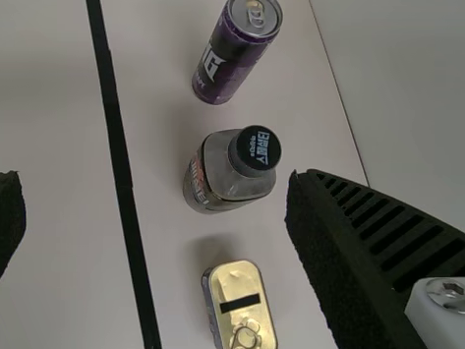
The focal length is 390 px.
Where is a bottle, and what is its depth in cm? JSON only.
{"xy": [229, 174], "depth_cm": 32.6}
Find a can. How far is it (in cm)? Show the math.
Location: (252, 17)
Edges: (211, 34), (258, 58)
Apparent size = √((258 - 211)² + (58 - 34)²) = 53 px
True size ≈ 5.3 cm
Depth = focal length × true size / apparent size = 390 × 5.3 / 53 = 39.0 cm
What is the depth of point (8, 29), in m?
0.470
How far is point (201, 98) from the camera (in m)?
0.491
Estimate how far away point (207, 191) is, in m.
0.351
